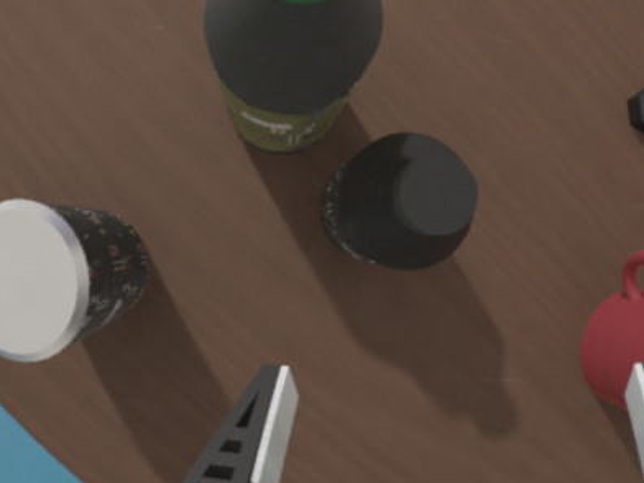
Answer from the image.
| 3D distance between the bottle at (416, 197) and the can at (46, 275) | 15.0cm |
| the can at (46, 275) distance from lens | 21.2cm |
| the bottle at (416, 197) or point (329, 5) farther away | the bottle at (416, 197) |
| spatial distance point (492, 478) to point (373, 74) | 28.7cm |
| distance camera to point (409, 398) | 35.1cm |
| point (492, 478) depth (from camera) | 35.7cm |
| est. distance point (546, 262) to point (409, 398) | 13.1cm |
